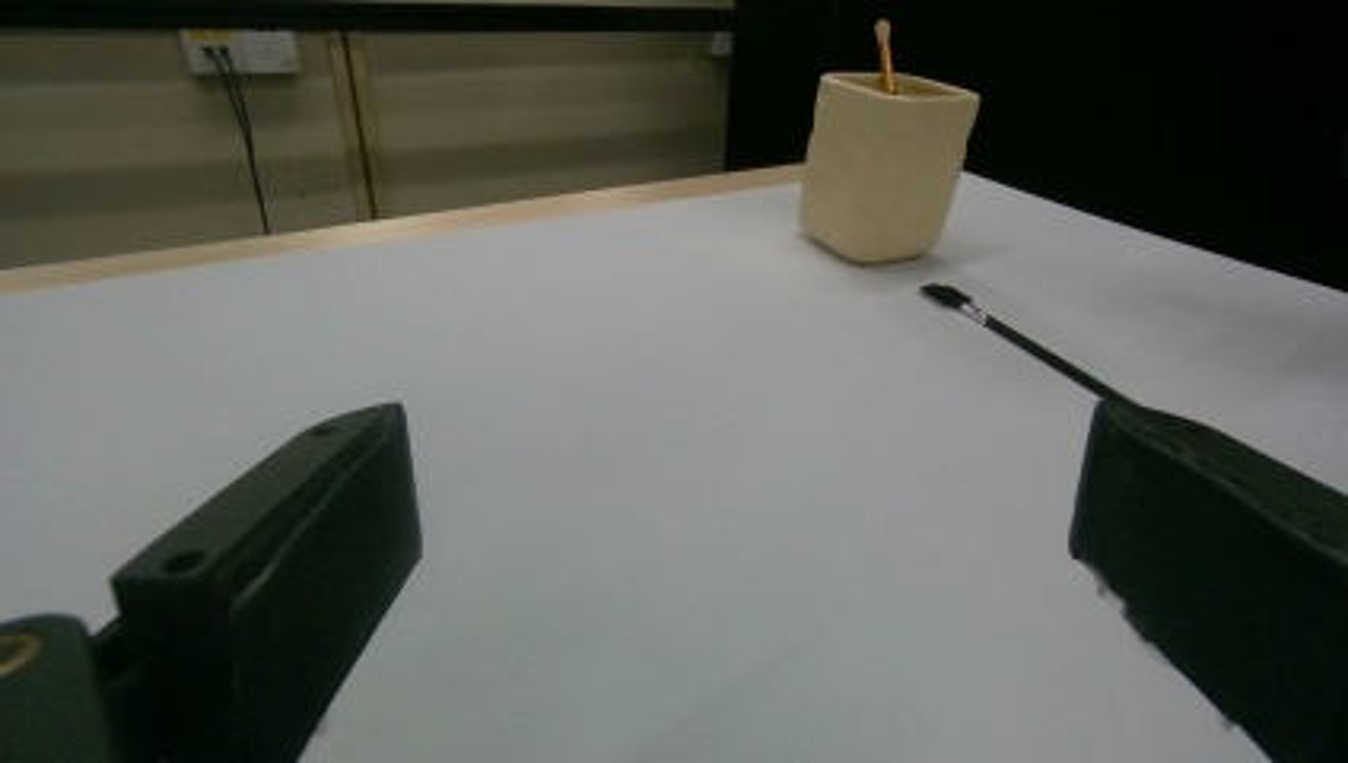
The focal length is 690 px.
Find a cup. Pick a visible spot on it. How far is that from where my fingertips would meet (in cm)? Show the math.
Where the fingertips would meet: at (733, 427), depth ≈ 11.4 cm
Cup: at (885, 138), depth ≈ 42.2 cm
Ahead = object depth - fingertip depth = 42.2 - 11.4 = 30.8 cm
Right of the fingertips ≈ 12.0 cm
Down from the fingertips ≈ -15.7 cm
Distance = √(ahead² + right² + down²) = √(30.8² + 12.0² + (-15.7)²) = 36.6 cm
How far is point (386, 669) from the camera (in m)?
0.195
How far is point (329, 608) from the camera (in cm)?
7.1
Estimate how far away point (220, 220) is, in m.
1.324
